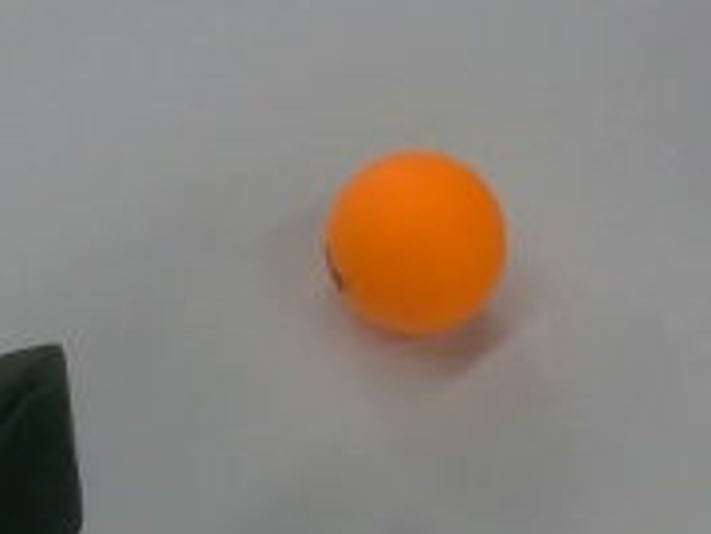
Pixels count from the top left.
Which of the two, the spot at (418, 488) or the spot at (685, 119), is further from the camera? The spot at (685, 119)
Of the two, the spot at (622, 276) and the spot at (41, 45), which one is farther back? The spot at (41, 45)
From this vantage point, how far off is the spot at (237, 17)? About 27 centimetres
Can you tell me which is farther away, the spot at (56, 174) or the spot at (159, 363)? The spot at (56, 174)
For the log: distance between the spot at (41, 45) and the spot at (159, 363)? About 12 centimetres
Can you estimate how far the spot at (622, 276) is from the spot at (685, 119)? About 7 centimetres
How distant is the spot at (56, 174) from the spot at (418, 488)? About 13 centimetres
